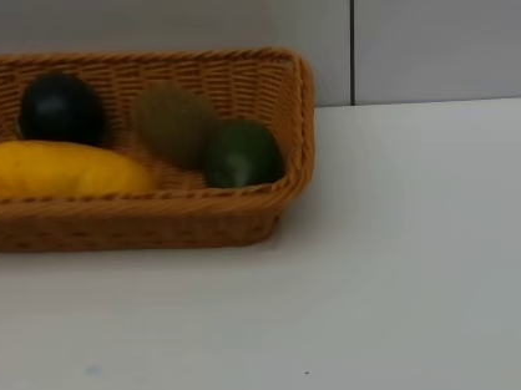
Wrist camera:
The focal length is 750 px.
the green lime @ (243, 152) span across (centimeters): 5.2
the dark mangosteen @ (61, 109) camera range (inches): 21.6
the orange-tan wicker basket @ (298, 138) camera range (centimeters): 49.6
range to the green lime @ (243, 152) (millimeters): 498
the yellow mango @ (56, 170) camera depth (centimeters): 48.8
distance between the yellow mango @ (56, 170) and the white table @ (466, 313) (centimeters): 27.8
